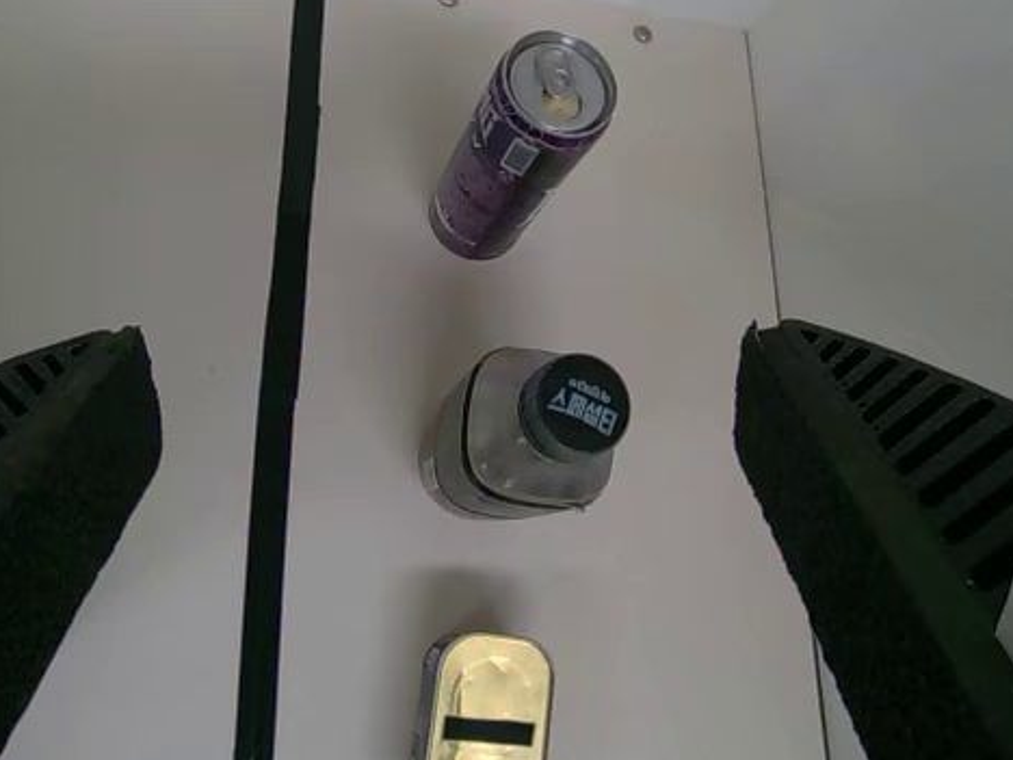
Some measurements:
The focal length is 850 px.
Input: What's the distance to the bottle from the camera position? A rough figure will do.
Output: 33 centimetres
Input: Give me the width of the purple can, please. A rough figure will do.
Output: 5 centimetres
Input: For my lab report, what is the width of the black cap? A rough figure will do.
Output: 4 centimetres
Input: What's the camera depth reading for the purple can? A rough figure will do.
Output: 38 centimetres
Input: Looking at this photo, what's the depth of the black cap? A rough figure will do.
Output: 32 centimetres
